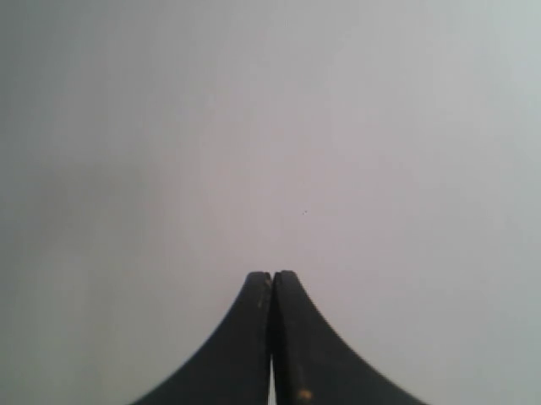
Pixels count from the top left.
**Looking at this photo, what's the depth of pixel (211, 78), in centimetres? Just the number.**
64.8

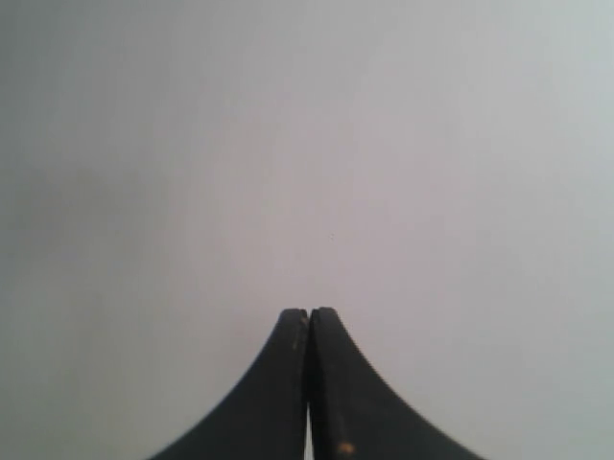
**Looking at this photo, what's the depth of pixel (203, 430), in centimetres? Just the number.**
6.8

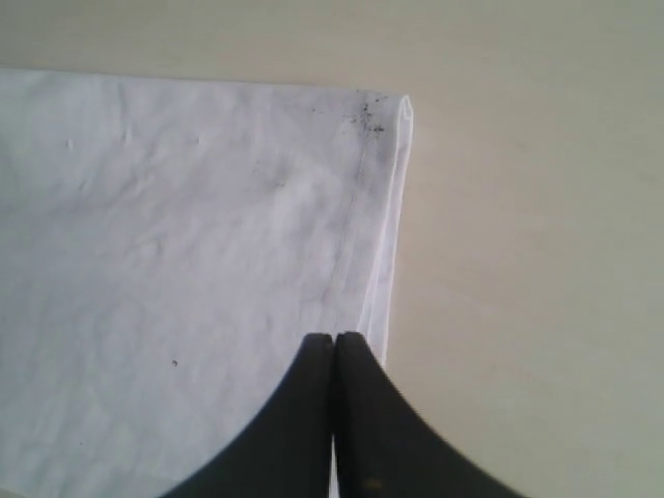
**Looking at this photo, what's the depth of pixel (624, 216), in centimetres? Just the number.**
24.9

